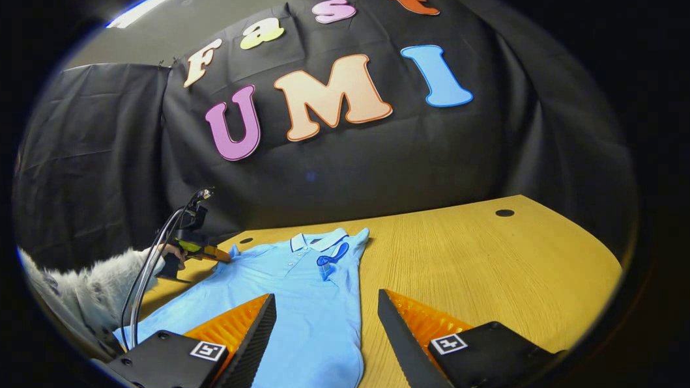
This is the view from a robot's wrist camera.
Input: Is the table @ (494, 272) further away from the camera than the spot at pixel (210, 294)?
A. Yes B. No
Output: B.
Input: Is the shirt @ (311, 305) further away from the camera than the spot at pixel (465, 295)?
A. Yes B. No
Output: A.
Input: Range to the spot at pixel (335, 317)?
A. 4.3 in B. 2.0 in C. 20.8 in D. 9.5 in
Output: D.
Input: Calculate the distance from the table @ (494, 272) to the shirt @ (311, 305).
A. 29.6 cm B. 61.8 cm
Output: A.
